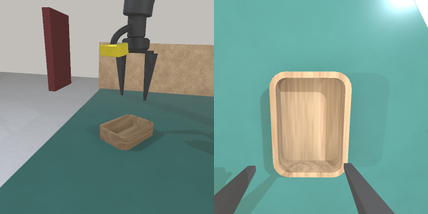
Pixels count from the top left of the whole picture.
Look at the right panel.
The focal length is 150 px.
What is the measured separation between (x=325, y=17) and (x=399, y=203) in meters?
0.31

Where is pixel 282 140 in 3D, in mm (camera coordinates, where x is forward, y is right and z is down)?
(219, -58, 49)

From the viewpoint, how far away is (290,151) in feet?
0.74

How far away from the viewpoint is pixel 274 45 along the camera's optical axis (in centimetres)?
19.9

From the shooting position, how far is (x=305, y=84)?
20.8 cm

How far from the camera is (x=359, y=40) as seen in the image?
20.4cm

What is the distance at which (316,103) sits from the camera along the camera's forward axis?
8.44 inches

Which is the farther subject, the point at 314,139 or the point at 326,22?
the point at 314,139

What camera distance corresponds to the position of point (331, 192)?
24.7 centimetres

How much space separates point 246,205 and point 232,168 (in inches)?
2.79

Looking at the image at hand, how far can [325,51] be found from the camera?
20.4 centimetres

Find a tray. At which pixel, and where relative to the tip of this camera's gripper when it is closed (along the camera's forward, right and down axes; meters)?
[310, 123], offset (0.106, 0.000, -0.021)

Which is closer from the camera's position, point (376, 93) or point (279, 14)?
point (279, 14)

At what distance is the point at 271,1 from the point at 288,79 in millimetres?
100

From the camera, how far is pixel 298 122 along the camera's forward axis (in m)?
0.22

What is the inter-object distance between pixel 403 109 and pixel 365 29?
126 mm

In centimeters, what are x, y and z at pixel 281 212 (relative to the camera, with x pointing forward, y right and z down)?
(24.9, -6.8, 17.7)

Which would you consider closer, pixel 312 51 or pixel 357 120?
pixel 312 51
